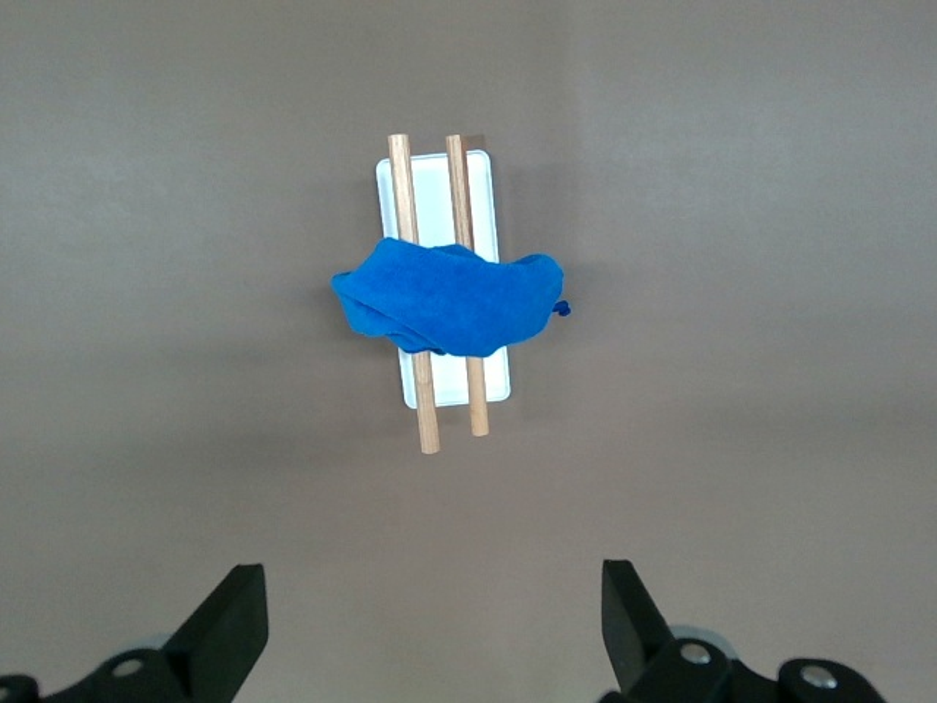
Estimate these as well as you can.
Robot self-check: advance 15 centimeters in gripper direction; still short of the plush bright blue cloth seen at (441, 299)? Answer: Yes
